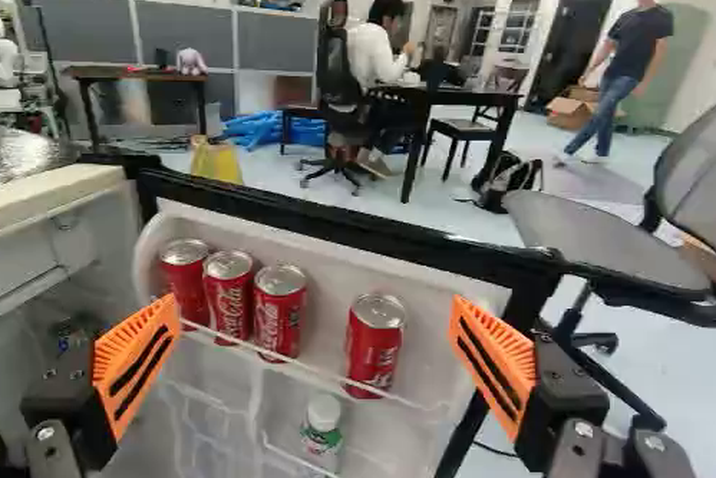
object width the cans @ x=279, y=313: 5 centimetres
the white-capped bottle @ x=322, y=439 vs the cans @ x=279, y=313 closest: the cans
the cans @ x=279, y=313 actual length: 10 centimetres
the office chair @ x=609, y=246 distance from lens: 89 centimetres
